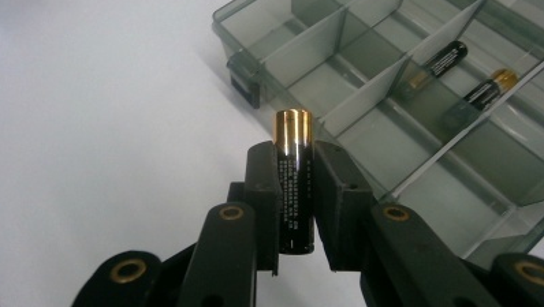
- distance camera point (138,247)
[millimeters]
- 169 mm.
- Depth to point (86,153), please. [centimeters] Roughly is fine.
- 19 cm.
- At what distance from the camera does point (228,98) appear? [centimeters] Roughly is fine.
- 20 cm.
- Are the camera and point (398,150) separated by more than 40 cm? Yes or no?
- No.
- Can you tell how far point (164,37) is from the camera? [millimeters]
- 229 mm.
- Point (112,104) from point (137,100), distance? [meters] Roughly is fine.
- 0.02 m.
